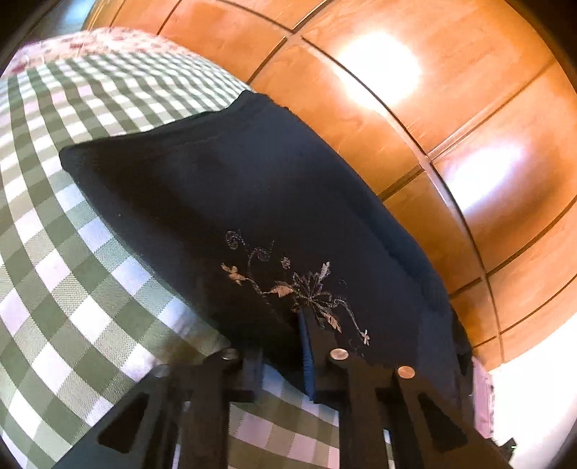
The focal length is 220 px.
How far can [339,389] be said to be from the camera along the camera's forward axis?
6.3cm

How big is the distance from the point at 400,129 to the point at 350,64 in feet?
0.55

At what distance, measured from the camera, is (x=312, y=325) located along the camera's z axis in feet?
0.32

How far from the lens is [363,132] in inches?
15.13

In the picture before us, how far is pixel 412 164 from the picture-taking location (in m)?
0.39

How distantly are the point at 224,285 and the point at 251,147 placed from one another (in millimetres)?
118

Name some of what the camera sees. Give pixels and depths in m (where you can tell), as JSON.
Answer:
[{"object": "pale floral embroidery", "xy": [307, 292], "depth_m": 0.134}, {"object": "floral cloth", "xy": [90, 47]}, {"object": "green-and-white checked bedspread", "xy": [72, 252]}, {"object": "glossy wooden panelled wall", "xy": [396, 108], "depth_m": 0.329}]

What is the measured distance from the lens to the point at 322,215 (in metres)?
0.18

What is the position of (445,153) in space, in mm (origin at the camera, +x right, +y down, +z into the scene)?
(333, -202, 344)

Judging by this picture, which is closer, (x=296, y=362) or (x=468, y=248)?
(x=296, y=362)

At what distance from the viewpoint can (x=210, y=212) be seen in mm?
111

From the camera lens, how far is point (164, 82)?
0.570 feet

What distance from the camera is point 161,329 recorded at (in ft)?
0.26

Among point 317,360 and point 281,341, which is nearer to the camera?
point 317,360

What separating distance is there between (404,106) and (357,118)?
4.04 inches

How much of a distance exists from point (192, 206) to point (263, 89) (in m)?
0.42

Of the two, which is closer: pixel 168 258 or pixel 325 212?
pixel 168 258

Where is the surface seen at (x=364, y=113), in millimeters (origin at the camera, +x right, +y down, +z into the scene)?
(155, -268, 360)
